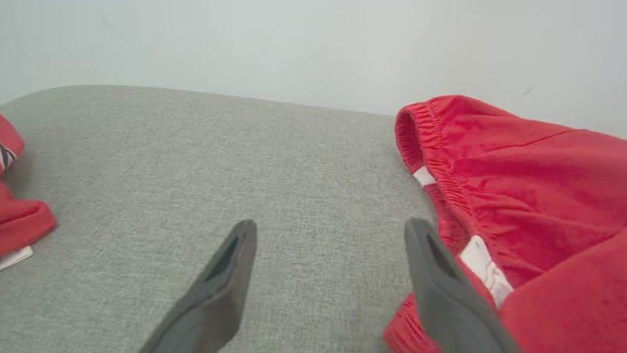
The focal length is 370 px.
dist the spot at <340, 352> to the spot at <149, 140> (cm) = 22.5
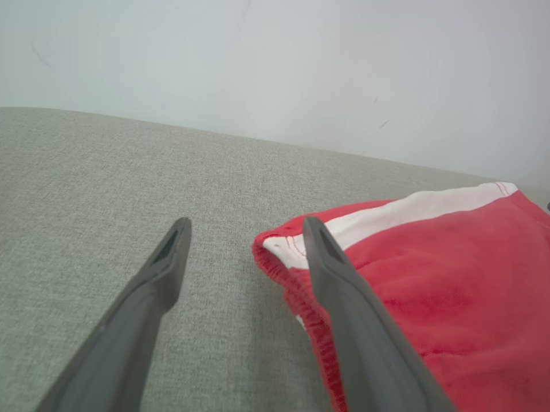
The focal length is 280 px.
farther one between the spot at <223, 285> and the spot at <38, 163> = spot at <38, 163>
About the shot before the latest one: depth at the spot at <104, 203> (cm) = 22.4
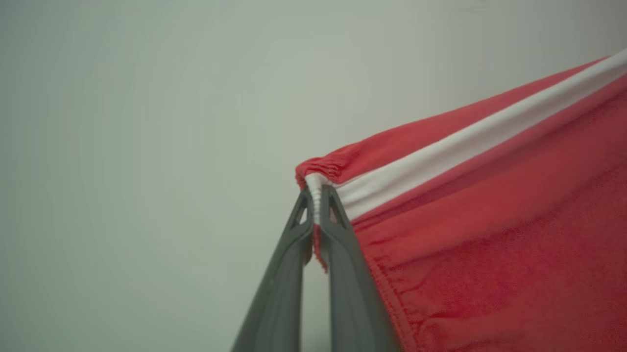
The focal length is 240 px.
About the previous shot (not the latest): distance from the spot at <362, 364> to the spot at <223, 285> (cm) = 10.5
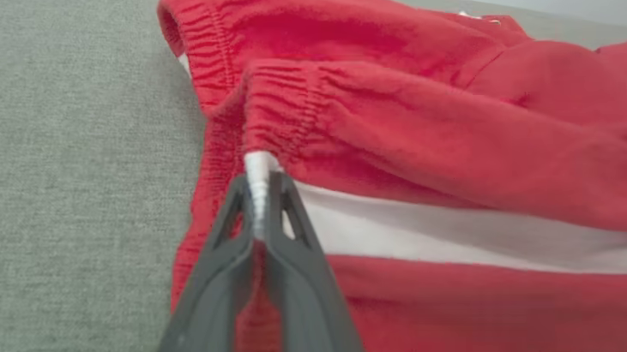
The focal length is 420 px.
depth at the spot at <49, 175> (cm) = 14.9
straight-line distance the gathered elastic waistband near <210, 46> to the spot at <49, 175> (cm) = 8.3
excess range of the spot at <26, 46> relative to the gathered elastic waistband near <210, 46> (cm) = 2.9
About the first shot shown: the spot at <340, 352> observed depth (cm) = 15.1
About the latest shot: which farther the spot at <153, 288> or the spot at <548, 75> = spot at <548, 75>
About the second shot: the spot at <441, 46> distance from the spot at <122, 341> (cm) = 57.8
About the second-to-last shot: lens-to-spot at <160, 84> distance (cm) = 38.4
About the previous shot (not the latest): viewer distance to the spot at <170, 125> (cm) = 39.6
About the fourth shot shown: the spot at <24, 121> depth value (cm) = 16.3
